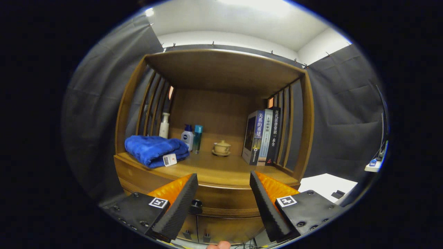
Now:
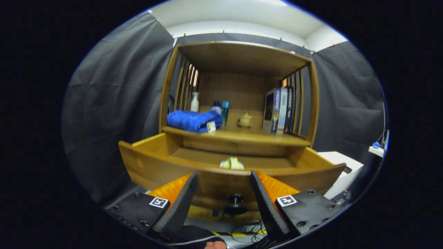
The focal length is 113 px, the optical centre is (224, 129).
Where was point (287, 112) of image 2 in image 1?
[271, 140]
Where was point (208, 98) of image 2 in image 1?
[180, 120]
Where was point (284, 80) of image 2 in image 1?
[271, 99]
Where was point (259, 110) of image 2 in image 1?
[239, 136]
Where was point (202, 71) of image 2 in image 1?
[177, 87]
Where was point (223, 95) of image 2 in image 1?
[198, 117]
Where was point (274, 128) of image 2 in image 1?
[254, 159]
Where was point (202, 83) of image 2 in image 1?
[176, 102]
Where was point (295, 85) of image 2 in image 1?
[283, 105]
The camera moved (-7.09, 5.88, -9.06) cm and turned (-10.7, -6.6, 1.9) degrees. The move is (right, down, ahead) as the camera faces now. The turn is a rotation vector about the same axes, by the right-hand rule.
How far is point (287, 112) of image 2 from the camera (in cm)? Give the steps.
Same point in image 1: (271, 140)
Lens distortion: too large to triangulate
Estimated depth ≈ 48.5 cm
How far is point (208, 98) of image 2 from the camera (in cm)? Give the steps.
Same point in image 1: (180, 120)
Lens distortion: too large to triangulate
Estimated depth ≈ 69.6 cm
